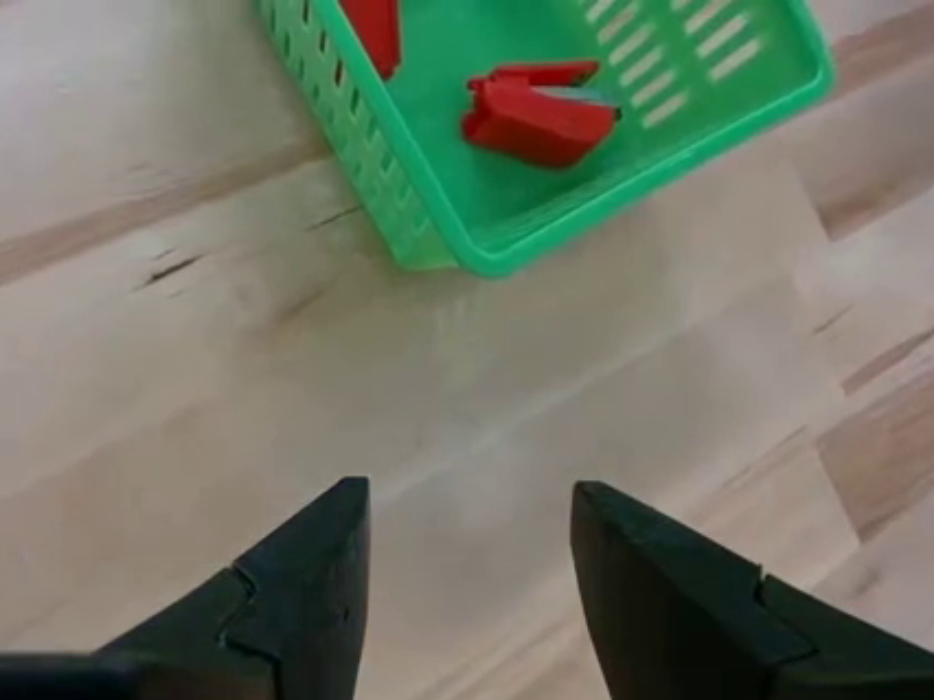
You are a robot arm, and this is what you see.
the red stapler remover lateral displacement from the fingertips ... 2 cm right
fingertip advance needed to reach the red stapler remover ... 10 cm
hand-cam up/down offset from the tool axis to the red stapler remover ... 6 cm up
